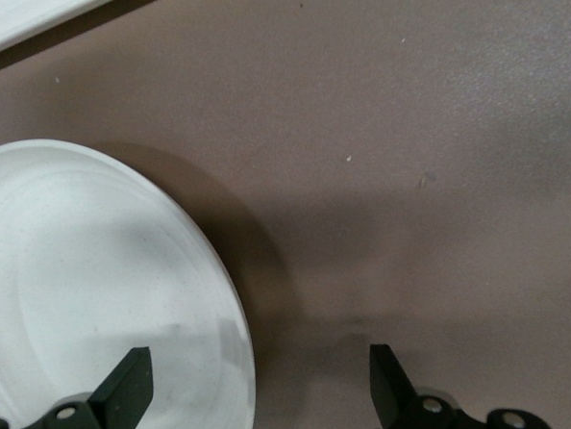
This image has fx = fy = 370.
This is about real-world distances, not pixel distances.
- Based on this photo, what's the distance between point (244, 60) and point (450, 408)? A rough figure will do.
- 144 mm
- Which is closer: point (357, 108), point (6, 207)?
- Point (357, 108)
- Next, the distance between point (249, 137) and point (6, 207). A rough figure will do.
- 133 mm
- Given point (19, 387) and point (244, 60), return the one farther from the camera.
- Point (19, 387)
